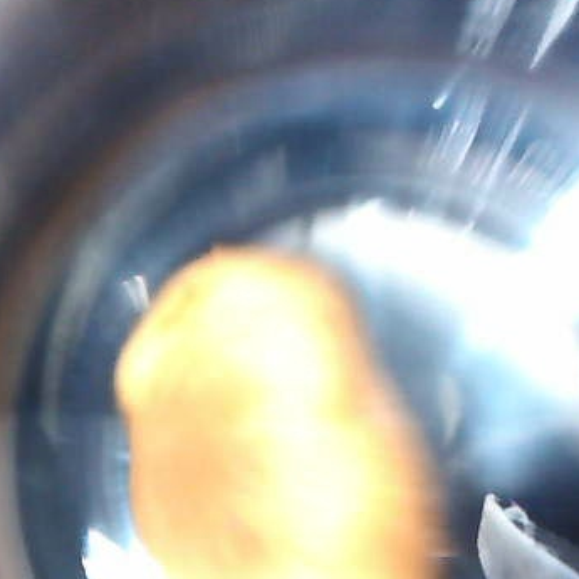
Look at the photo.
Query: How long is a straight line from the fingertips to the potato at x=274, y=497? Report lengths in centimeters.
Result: 2.3
